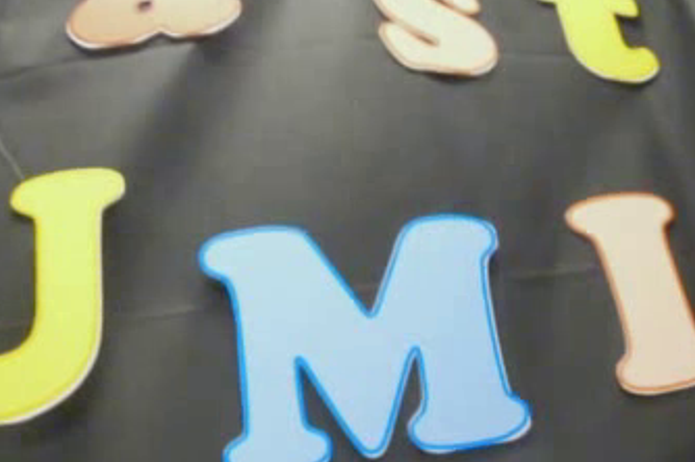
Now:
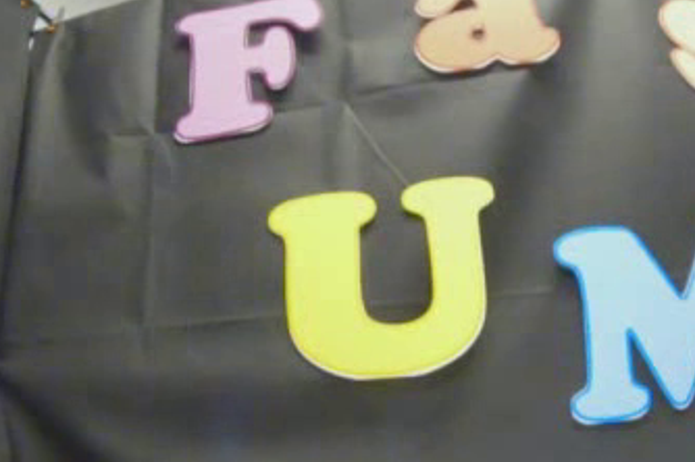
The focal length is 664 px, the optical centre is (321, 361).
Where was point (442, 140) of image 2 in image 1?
[76, 128]
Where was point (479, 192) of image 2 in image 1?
[107, 187]
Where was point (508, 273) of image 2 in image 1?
[142, 288]
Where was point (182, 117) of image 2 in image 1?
out of view
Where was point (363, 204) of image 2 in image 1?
out of view
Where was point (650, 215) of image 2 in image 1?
[332, 214]
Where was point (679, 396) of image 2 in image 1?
[370, 441]
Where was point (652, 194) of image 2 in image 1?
[337, 189]
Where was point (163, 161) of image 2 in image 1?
out of view
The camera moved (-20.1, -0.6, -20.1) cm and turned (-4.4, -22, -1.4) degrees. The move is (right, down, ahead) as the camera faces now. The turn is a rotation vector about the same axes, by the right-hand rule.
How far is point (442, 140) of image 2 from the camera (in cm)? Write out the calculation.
Match in image 1: (76, 128)
Lens distortion: too large to triangulate
Depth ≈ 101.5 cm
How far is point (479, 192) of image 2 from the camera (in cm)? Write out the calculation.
Match in image 1: (107, 187)
Lens distortion: too large to triangulate
Depth ≈ 97.2 cm
